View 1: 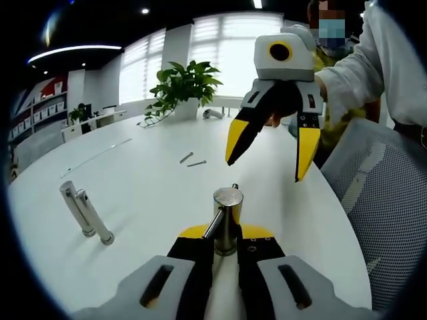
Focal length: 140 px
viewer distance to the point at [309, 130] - 10.6 cm
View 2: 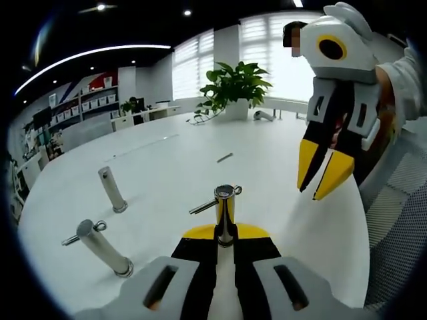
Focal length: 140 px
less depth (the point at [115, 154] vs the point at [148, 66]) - the point at [115, 154]
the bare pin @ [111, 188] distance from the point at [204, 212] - 12.9 cm
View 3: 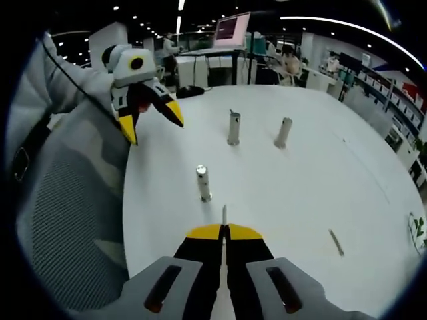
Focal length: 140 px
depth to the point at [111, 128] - 24.8 cm
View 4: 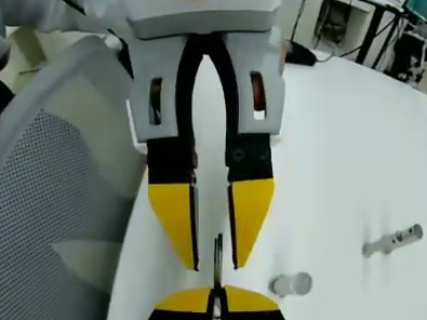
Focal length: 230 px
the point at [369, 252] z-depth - 20.8 cm
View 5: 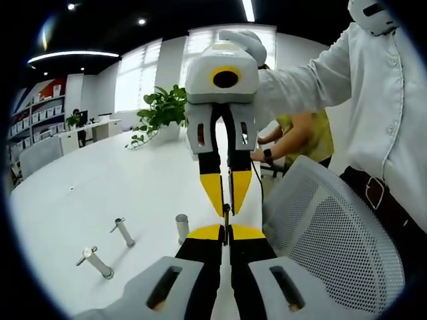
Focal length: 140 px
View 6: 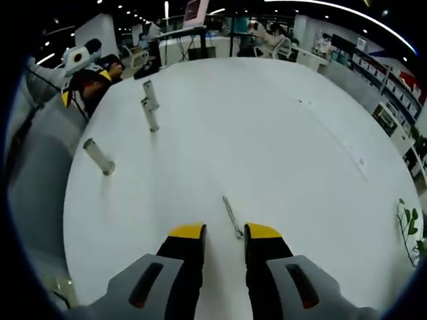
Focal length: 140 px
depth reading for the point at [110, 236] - 11.8 cm
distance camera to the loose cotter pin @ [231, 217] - 14.5 cm
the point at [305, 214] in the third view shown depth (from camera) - 17.5 cm
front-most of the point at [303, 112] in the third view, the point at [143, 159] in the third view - the point at [143, 159] in the third view
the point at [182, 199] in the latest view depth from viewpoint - 15.6 cm
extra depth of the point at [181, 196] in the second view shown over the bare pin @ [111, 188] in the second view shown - 5.2 cm
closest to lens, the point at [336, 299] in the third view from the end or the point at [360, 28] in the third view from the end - the point at [336, 299] in the third view from the end
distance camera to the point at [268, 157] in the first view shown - 31.5 cm
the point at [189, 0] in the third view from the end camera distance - 8.4 cm
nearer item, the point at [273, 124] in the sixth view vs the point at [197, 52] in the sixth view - the point at [273, 124] in the sixth view
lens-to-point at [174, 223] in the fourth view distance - 10.6 cm
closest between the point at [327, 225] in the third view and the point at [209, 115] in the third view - the point at [327, 225] in the third view
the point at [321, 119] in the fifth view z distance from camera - 58.5 cm
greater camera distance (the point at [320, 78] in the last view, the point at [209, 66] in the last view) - the point at [320, 78] in the last view
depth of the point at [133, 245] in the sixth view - 11.8 cm
